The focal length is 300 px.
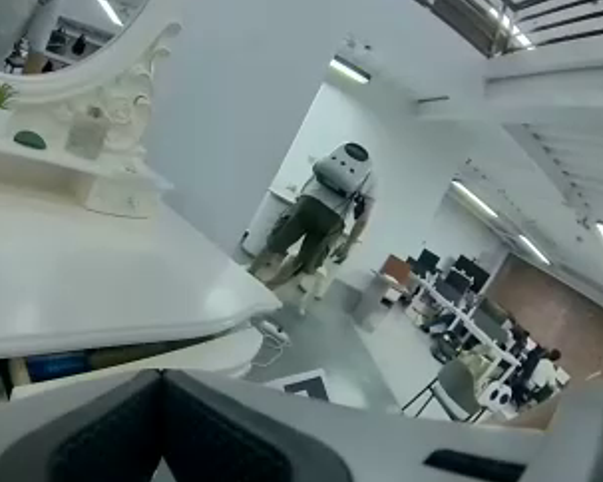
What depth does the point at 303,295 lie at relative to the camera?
3.44 meters

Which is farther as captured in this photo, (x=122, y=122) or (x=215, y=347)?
(x=122, y=122)

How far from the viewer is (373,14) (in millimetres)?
2359

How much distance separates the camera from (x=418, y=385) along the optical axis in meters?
3.45

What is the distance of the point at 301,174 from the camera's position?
3.65 m

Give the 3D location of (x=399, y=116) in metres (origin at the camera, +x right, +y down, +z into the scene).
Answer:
(1.290, -1.499, 3.829)

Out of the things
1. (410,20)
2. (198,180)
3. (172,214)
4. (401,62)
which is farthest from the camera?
(401,62)

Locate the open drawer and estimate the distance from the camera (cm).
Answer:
(130, 359), 30.8 cm

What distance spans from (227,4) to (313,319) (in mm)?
2917

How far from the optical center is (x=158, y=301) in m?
0.36

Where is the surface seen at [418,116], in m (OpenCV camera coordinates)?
(1.572, -1.516, 3.895)

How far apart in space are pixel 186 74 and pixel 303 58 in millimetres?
388

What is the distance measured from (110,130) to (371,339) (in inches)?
146.68

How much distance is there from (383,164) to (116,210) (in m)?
3.82

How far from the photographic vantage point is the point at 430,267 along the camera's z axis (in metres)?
5.46

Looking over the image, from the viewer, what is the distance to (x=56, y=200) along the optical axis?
16.05 inches

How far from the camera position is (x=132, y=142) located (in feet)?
1.82

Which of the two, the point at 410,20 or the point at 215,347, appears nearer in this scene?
the point at 215,347
